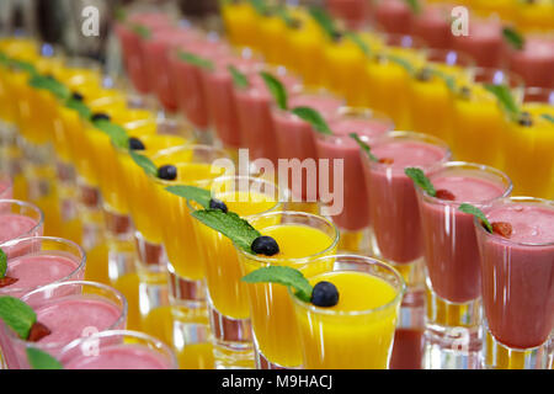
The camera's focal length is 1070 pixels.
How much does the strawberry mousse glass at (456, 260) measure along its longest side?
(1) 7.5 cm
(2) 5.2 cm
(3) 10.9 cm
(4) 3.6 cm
(3) 10.9 cm
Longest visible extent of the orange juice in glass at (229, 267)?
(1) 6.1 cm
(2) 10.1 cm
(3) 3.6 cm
(2) 10.1 cm
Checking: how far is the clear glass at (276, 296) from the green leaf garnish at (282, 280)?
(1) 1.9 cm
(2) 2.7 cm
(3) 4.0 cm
(3) 4.0 cm
